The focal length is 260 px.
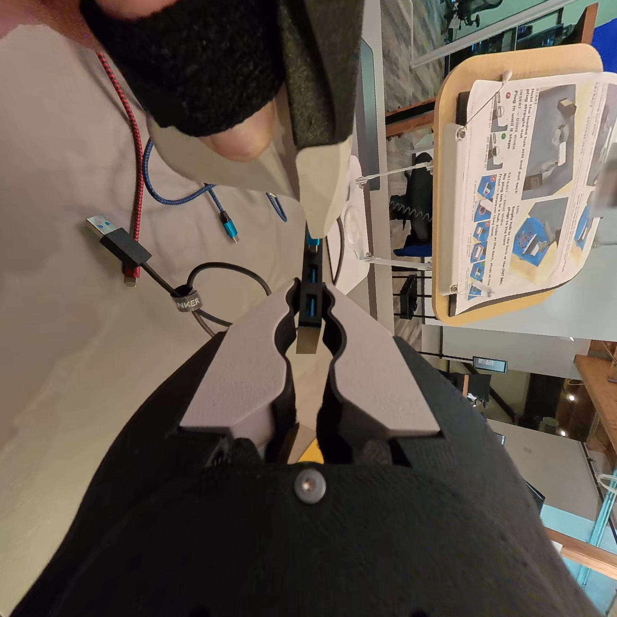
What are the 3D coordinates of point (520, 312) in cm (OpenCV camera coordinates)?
(331.8, 5.8, 405.3)

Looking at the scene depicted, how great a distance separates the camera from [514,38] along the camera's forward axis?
461.5cm

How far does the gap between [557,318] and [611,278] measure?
76.3 centimetres

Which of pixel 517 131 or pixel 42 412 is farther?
pixel 517 131

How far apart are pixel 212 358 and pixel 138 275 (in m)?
0.14

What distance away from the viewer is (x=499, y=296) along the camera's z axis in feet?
1.36

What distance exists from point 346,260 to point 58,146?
0.38 meters

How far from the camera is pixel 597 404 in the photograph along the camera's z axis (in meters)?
4.77

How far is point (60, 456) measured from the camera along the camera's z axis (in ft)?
0.51

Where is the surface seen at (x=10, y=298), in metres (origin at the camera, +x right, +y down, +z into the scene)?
(-0.157, -0.005, 0.136)

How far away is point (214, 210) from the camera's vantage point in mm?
236

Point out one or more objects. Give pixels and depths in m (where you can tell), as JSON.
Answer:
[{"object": "red braided cable", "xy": [136, 136]}, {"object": "hub", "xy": [310, 307], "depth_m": 0.119}, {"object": "plug", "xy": [313, 241]}]

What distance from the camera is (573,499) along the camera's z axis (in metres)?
4.90

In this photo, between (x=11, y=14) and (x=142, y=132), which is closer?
(x=11, y=14)

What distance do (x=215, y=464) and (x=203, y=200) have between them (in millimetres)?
224

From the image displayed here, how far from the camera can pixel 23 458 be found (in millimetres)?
144

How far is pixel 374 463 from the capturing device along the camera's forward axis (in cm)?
5.6

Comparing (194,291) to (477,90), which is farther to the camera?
(477,90)
